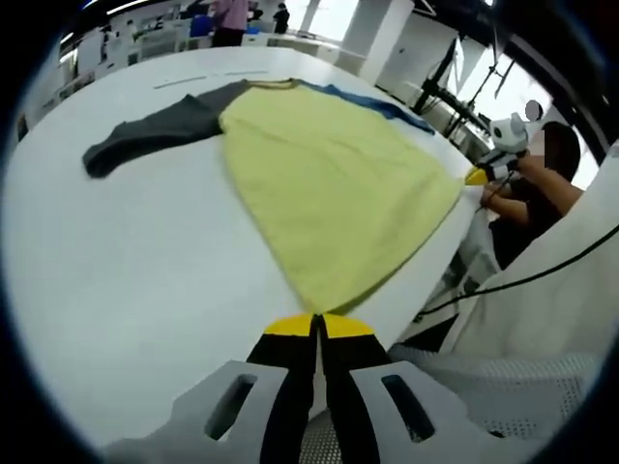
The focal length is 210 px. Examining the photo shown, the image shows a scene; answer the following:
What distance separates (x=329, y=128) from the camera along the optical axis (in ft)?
0.933

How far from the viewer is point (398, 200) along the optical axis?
0.765 feet

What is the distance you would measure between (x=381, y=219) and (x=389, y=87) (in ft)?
16.872

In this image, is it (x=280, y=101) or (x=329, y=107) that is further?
(x=329, y=107)

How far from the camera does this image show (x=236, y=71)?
1.239 ft

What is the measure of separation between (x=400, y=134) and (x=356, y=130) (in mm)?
131

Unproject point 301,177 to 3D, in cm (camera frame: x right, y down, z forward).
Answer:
(-1.7, -5.3, 20.5)

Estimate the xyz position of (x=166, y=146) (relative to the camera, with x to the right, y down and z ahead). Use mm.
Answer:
(-178, -97, 179)

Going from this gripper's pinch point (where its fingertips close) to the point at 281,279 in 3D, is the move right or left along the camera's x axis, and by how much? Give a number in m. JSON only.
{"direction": "left", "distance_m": 0.023}

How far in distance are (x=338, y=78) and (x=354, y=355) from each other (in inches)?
28.66

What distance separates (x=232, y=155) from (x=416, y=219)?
0.724ft

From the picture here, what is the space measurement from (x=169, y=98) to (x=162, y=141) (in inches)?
6.63

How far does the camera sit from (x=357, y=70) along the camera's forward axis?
119.89 inches

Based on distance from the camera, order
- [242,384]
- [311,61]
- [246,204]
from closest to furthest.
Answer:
[242,384], [246,204], [311,61]

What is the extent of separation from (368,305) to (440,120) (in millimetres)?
2481

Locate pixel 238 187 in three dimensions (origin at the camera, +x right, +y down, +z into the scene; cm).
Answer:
(-7.3, -3.9, 17.7)

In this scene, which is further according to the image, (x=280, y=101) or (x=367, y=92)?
(x=367, y=92)

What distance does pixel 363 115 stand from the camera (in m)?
0.363

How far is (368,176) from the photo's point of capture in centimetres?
24.1

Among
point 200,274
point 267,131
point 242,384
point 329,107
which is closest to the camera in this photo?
point 242,384

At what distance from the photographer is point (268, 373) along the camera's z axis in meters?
0.058

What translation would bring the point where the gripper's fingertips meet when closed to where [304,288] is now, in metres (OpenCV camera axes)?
(-0.007, -0.007, 0.020)

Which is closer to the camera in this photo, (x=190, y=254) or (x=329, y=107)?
(x=190, y=254)

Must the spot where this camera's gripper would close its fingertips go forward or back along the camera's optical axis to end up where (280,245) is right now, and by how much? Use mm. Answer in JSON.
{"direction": "forward", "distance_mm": 34}

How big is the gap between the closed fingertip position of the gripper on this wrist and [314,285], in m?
0.025

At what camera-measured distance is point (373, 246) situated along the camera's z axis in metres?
0.182

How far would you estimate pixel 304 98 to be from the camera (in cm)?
33.7
